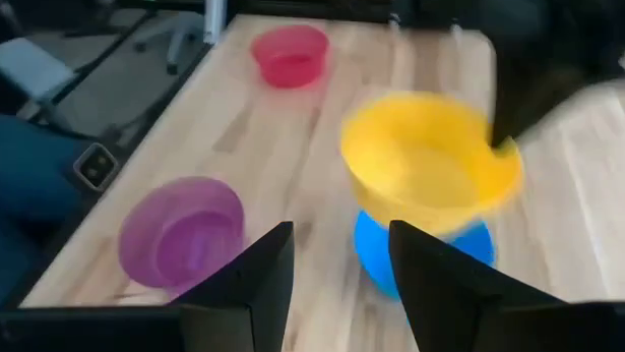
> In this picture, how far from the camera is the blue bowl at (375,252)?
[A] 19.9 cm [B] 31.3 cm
B
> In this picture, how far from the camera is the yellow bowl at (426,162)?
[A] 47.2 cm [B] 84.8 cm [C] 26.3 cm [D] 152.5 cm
C
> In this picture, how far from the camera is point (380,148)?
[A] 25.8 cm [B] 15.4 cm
A
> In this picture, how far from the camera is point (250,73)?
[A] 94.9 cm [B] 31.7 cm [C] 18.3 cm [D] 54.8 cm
D
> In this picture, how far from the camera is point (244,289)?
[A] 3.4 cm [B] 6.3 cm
B
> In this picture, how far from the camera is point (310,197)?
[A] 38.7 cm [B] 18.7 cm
A
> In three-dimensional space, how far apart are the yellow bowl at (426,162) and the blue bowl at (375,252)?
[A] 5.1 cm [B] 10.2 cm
B
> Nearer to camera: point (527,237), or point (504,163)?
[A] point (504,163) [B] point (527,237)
A
